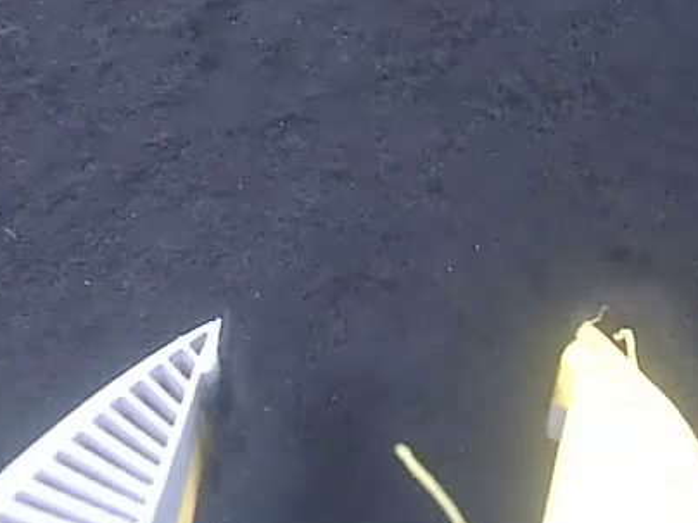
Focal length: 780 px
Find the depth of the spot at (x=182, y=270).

18.1cm

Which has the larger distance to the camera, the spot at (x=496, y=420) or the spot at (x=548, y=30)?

the spot at (x=548, y=30)

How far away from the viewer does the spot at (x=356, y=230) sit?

19.4cm

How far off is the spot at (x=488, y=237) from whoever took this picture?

20.2cm

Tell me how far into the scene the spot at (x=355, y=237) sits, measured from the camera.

19.3cm

